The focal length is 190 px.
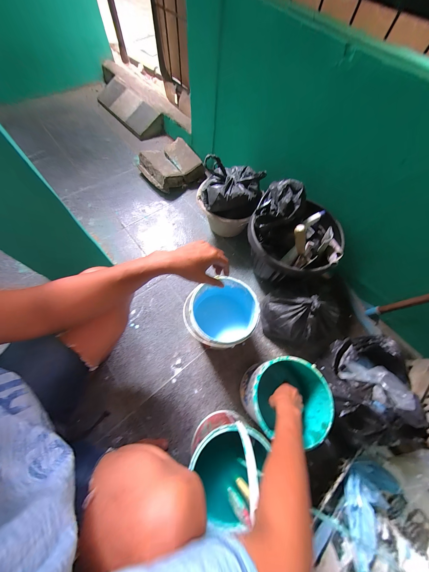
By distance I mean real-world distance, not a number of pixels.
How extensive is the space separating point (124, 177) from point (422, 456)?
144.4 cm

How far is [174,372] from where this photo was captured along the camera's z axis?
0.59m

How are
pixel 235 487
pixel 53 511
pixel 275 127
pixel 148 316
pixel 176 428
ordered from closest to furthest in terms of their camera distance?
pixel 53 511 < pixel 235 487 < pixel 176 428 < pixel 148 316 < pixel 275 127

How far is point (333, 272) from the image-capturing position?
0.71 m

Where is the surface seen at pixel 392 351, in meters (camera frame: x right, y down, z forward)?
(0.398, 0.147, 0.422)

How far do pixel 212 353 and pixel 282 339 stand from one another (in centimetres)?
23.9

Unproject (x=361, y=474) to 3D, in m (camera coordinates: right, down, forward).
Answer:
(0.375, 0.482, 0.483)

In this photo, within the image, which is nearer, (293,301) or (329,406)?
(329,406)

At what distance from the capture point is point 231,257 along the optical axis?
78.4cm

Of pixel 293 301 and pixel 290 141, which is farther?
pixel 290 141

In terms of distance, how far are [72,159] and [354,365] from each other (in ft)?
4.86

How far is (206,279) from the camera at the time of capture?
1.175 feet

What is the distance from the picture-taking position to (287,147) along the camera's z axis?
1.10 meters

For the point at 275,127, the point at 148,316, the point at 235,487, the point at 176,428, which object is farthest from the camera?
the point at 275,127

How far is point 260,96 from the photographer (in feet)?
2.87

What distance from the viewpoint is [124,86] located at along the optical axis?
46.74 inches

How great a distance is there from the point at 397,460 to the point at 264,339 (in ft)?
1.38

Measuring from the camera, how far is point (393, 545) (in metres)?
0.45

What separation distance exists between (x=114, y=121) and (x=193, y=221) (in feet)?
3.11

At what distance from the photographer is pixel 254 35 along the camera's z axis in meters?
0.61

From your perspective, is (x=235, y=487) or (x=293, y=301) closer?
(x=235, y=487)

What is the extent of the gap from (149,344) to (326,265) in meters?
0.59

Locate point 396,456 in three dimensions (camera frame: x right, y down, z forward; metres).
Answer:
(0.461, 0.433, 0.478)
